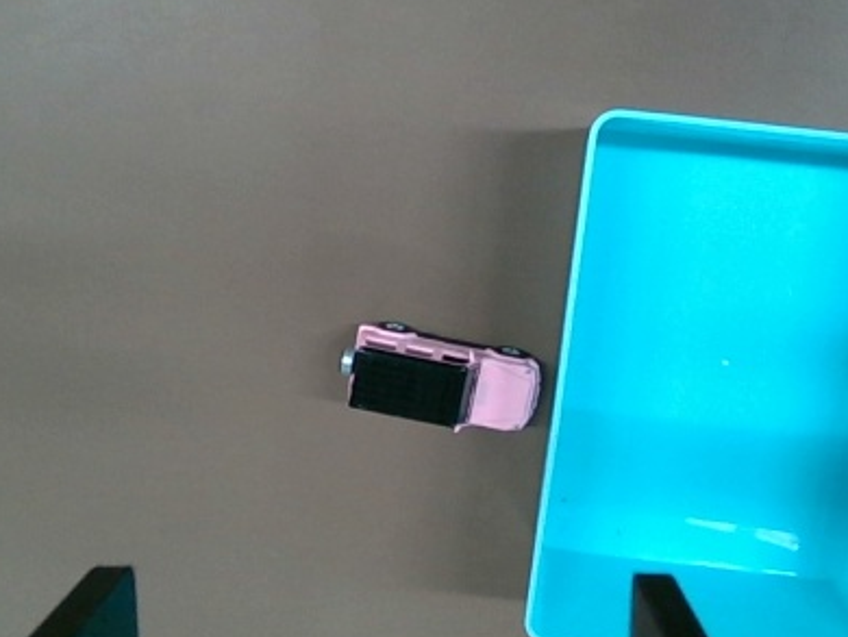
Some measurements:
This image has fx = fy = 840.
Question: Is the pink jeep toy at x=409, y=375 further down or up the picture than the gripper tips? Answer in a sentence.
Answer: In the picture, the pink jeep toy at x=409, y=375 appears further up.

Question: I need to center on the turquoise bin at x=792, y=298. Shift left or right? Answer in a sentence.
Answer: In this image, the turquoise bin at x=792, y=298 sits on the gripper's right.

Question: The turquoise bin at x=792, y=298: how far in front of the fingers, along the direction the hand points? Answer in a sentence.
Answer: Only counting the approach direction, the turquoise bin at x=792, y=298 is forward of the fingertip plane by 36.8 centimeters.

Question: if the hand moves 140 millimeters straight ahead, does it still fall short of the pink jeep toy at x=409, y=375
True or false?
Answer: true

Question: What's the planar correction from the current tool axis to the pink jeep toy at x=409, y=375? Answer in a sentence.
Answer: The in-plane displacement from the gripper axis to the pink jeep toy at x=409, y=375 amounts to 0.8 centimeters to the left and 3.6 centimeters down.

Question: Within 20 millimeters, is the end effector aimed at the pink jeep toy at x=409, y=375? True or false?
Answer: false

